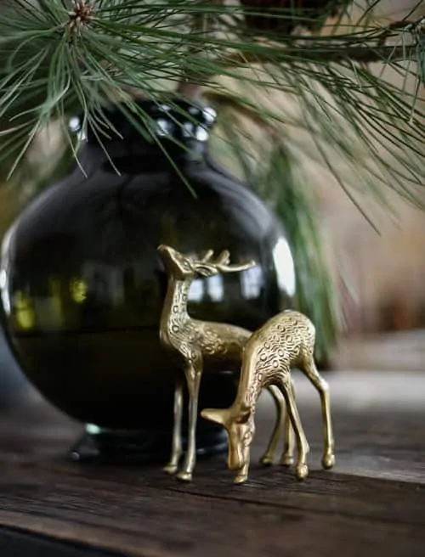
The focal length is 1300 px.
Prompt: Can you tell how far the brass deer figurine located at 197,342 is from the camera (centimeters)?
Response: That's 67.7 centimeters.

Prompt: Before I go further, how long is the brass deer figurine located at 197,342 (centimeters)?
Response: Roughly 11.5 centimeters at its longest.

